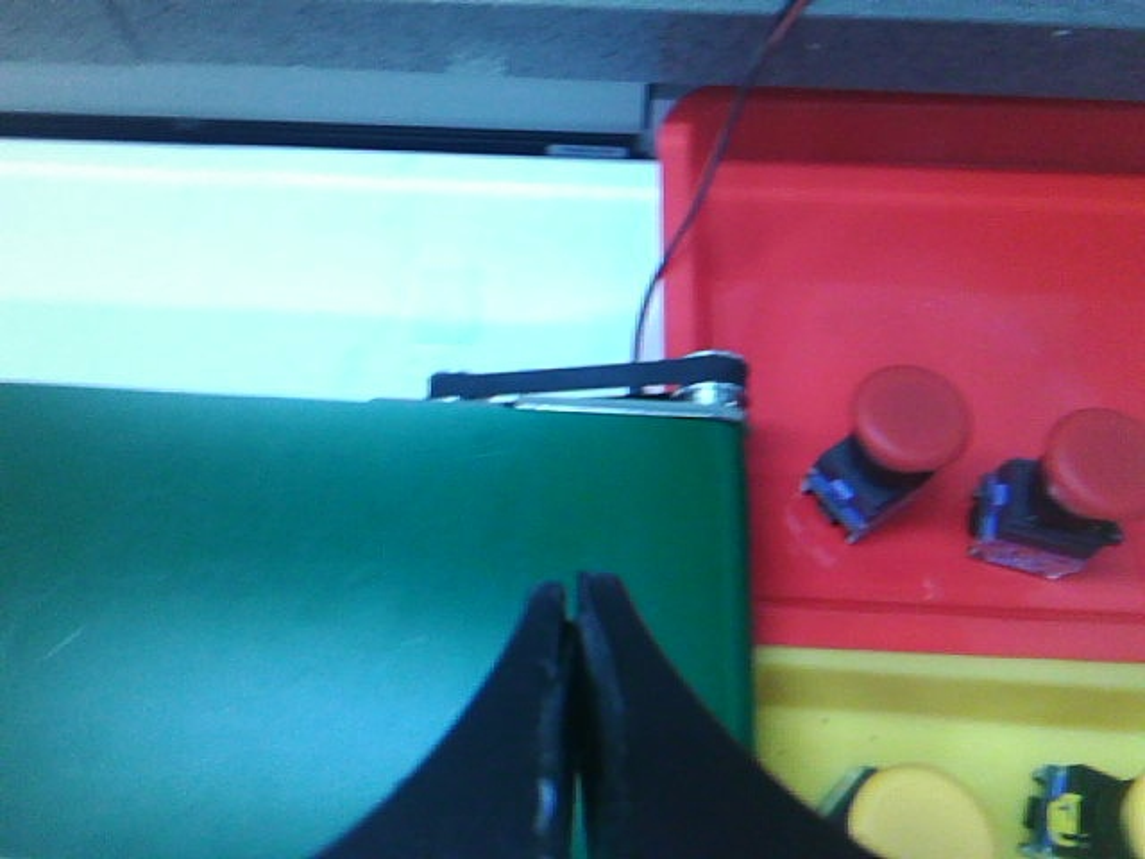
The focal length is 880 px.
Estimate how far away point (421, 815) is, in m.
0.07
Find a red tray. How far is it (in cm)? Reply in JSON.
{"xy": [959, 237], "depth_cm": 40.7}
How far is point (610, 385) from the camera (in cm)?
30.7
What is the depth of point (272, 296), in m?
0.40
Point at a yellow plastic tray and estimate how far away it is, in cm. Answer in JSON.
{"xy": [988, 720], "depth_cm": 31.5}
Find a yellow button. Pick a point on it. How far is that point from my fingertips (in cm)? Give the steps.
Where the fingertips would meet: at (589, 650), depth: about 11.7 cm
Yellow button: at (913, 813), depth: about 23.5 cm
Ahead = object depth - fingertip depth = 23.5 - 11.7 = 11.8 cm
Right of the fingertips: about 8.8 cm
Down from the fingertips: about 7.5 cm
Total distance = sqrt(ahead^2 + right^2 + down^2) = sqrt(11.8^2 + 8.8^2 + 7.5^2) = 16.5 cm
